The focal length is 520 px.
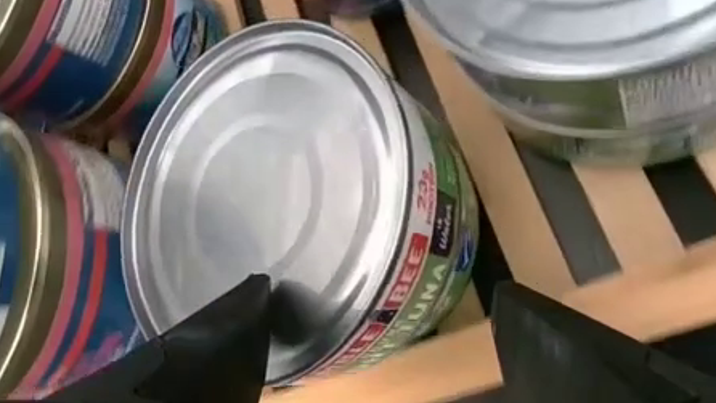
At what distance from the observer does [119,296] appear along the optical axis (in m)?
0.140

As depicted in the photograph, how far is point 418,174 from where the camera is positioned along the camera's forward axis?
4.11 inches

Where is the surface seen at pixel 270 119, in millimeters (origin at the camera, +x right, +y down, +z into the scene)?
(-20, -19, 119)

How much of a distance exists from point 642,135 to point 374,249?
0.063 meters

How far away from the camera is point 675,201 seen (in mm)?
132

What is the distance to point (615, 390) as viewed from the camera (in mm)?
65

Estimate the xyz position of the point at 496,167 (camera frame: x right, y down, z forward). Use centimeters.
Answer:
(4.0, -1.0, 15.4)

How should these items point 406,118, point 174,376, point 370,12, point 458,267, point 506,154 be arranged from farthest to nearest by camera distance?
point 370,12
point 506,154
point 458,267
point 406,118
point 174,376

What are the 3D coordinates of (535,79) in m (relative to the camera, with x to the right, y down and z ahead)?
(0.031, -0.021, 0.093)

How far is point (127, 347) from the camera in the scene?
146 millimetres

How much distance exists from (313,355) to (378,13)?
0.129 metres

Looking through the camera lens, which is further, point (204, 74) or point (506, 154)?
point (506, 154)

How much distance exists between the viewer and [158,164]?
0.132 meters

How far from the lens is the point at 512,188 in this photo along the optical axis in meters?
0.150

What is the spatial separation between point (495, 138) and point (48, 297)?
12.8cm

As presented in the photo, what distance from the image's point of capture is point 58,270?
0.408 feet

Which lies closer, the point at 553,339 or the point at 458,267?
the point at 553,339

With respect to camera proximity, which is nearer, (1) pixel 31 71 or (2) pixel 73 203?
(2) pixel 73 203

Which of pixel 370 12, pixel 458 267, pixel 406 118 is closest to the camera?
pixel 406 118

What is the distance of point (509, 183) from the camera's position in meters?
0.151

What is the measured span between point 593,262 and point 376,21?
110mm

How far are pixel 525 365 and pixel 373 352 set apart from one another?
3.7 centimetres

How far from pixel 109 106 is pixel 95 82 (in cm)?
1.2
